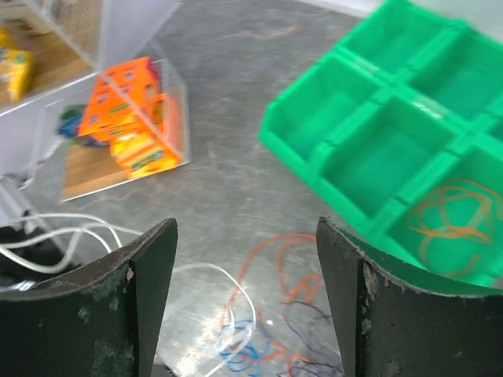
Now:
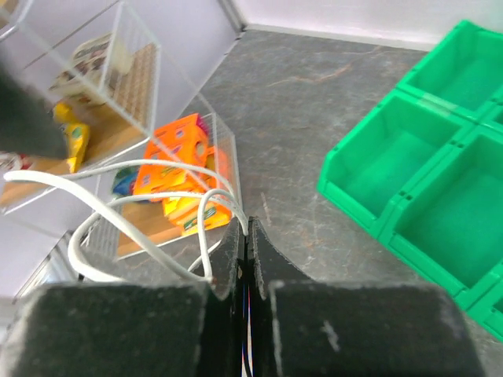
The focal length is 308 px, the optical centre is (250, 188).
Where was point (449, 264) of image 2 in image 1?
[361, 203]
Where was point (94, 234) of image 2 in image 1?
[37, 176]
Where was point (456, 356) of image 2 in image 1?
on the gripper
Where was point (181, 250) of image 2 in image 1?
[129, 192]
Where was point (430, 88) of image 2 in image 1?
[363, 53]
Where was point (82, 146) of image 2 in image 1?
[25, 74]
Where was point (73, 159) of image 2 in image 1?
[15, 85]
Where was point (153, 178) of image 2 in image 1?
[101, 117]
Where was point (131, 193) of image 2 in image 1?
[77, 134]
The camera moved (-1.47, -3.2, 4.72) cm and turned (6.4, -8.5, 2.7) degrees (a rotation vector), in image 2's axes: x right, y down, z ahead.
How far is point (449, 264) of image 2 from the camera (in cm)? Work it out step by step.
Match in image 1: (361, 203)
Lens distortion: small
Without the rotation = (361, 203) rotated by (-6.4, 8.5, -2.7) degrees = (419, 233)
Parallax in y = 233 - 264 = -31 px
Pixels from centre = 233 - 188 = 45 px
Depth = (focal length * move down - pixels from centre * move ahead) / parallax = (308 * (-3.2) - 45 * 4.72) / (-31) = (-985.6 - 212.4) / (-31) = -1198 / (-31) = 38.6 cm
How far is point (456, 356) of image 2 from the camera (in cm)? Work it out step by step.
Match in image 1: it moves with the camera, so can't triangulate
Depth by eye ~ 3.0 cm
